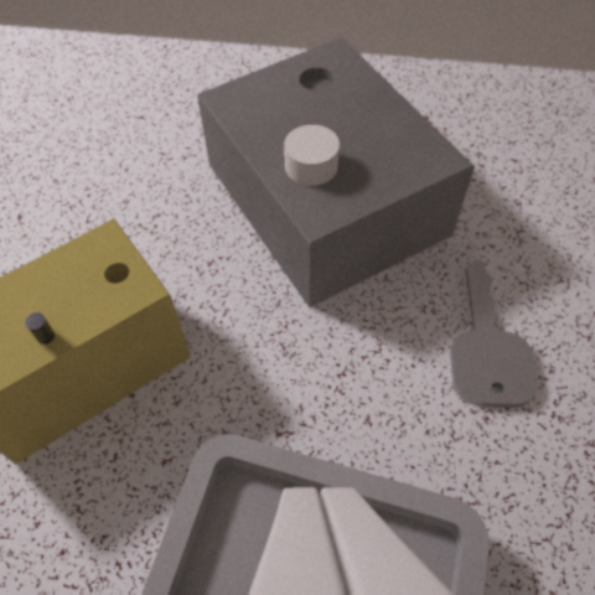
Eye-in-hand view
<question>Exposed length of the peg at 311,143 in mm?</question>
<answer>10 mm</answer>
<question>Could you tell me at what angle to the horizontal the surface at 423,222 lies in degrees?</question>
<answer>90 deg</answer>
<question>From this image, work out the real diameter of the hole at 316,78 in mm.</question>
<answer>13 mm</answer>
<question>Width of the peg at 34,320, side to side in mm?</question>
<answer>5 mm</answer>
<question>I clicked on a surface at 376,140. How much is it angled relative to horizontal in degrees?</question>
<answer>0 deg</answer>
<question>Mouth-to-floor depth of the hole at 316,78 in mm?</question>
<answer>5 mm</answer>
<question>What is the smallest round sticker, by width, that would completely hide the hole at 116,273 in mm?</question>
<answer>8 mm</answer>
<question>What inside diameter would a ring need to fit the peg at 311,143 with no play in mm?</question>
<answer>17 mm</answer>
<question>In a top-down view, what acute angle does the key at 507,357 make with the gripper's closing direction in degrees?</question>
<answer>86 deg</answer>
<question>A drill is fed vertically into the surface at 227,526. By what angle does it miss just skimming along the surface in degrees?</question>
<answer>90 deg</answer>
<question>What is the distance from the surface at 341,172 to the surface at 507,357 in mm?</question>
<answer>81 mm</answer>
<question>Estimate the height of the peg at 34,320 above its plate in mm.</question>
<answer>8 mm</answer>
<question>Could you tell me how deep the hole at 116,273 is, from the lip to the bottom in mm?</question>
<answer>5 mm</answer>
